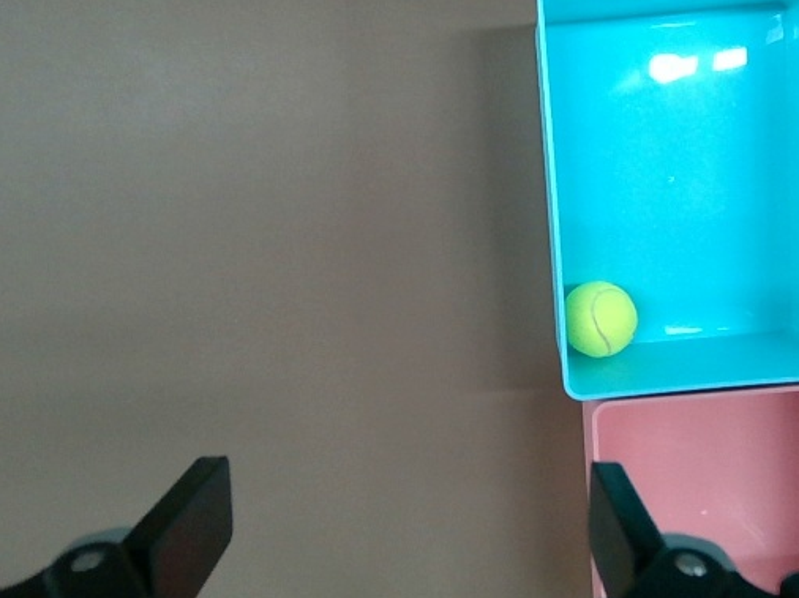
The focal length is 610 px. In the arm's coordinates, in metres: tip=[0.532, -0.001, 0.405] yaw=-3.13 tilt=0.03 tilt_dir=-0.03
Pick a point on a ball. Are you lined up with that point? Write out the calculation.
Ball: pixel (600, 317)
Going straight down, the gripper lands at: (454, 266)
Offset right in the image ~ 0.125 m
Offset up in the image ~ -0.036 m
Image right, in the arm's axes = (cos(yaw), sin(yaw)) = (cos(-3.13), sin(-3.13)) = (-1.000, -0.012)
Image up, in the arm's axes = (-sin(yaw), cos(yaw)) = (0.012, -1.000)
Move = offset right * image right + offset up * image up = 0.125 * (-1.000, -0.012) + (-0.036) * (0.012, -1.000) = (-0.125, 0.034) m
New position = tip + move = (0.532, -0.001) + (-0.125, 0.034) = (0.407, 0.033) m
Distance to move = sqrt((-0.125)**2 + 0.034**2) = 0.130 m
Lined up (within 0.02 m)? 0.130 >= 0.02, so no
